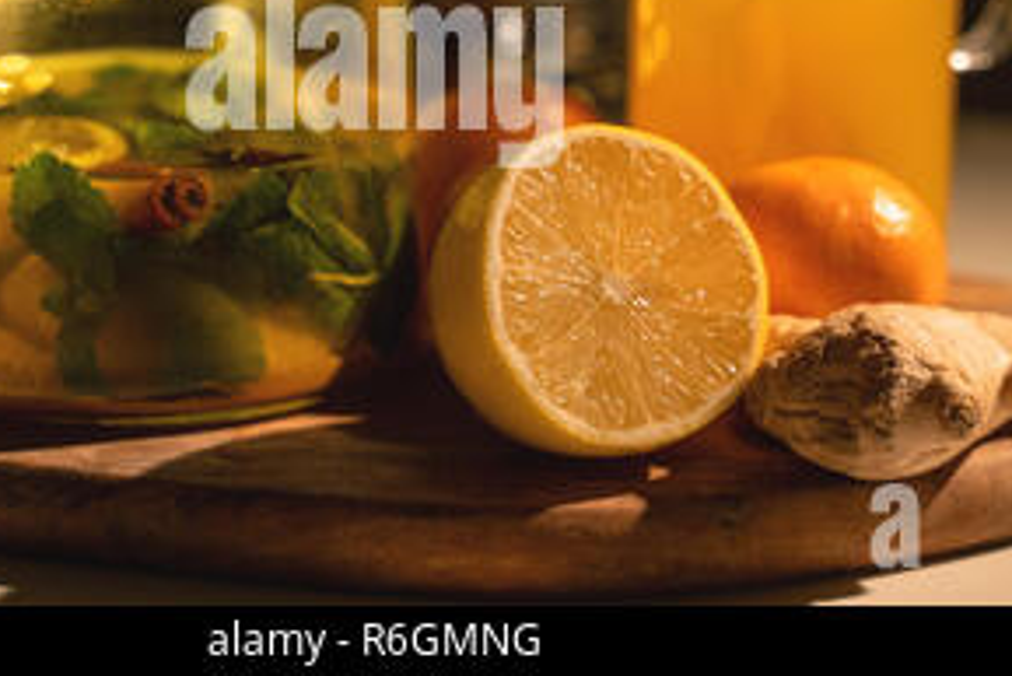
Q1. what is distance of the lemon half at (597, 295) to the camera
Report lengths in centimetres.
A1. 66.0 centimetres

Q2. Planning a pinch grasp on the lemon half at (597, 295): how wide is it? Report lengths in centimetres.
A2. 6.4 centimetres

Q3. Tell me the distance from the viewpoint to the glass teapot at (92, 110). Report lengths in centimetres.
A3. 68.8 centimetres

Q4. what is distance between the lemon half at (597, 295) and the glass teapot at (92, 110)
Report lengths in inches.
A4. 4.4 inches

